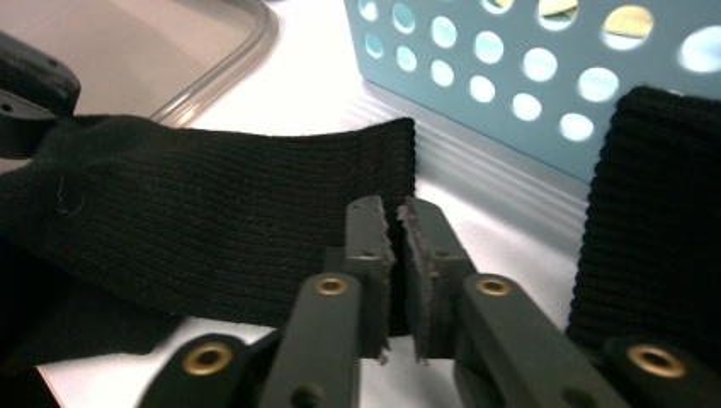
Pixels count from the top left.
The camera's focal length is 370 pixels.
### What is the distance between the spot at pixel (269, 308) and the black sock at (220, 221), measured point to point?
About 1.1 inches apart.

### how far between the spot at pixel (70, 164) and the spot at pixel (686, 97)
roughly 6.1 inches

### does the camera sit more than 5.7 inches from the spot at pixel (686, 97)
no

### How far is the spot at pixel (414, 225) to the spot at pixel (616, 118)?
I get 2.2 inches.

### Measure how far the spot at pixel (24, 213) and the spot at pixel (113, 92) are from each other.
roughly 4.0 inches

